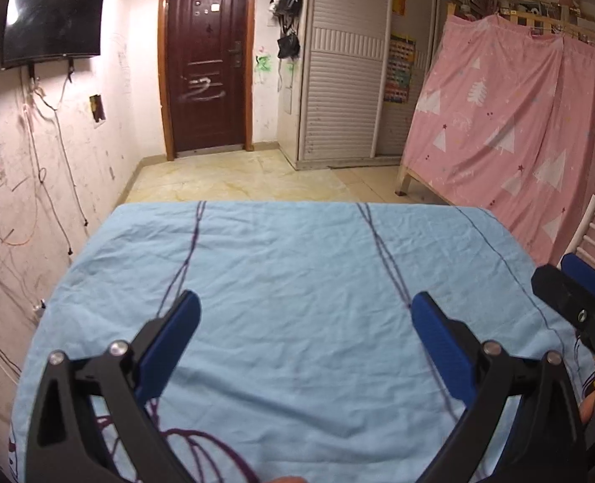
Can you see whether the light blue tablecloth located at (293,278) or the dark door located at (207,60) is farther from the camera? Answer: dark door
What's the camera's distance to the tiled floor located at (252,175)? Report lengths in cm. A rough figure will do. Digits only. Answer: 207
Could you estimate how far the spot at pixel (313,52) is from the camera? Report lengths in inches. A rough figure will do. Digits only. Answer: 61
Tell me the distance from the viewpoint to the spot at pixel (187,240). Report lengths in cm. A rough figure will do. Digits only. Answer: 26
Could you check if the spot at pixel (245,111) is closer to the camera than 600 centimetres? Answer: Yes.
